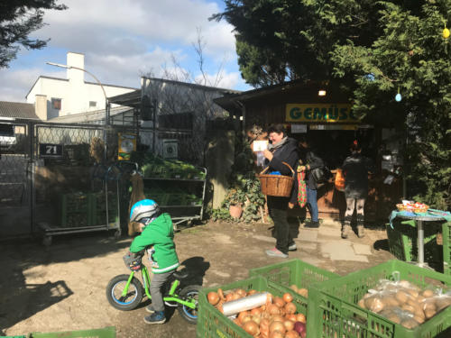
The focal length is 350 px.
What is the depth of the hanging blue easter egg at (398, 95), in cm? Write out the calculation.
Edges: (399, 86), (396, 102)
Real size ~ 24.0 cm
Size in the image = sqrt((399 - 396)**2 + (102 - 86)**2) = 16 px
Depth = focal length * real size / size in the image = 350 * 24.0 / 16 = 525.0 cm
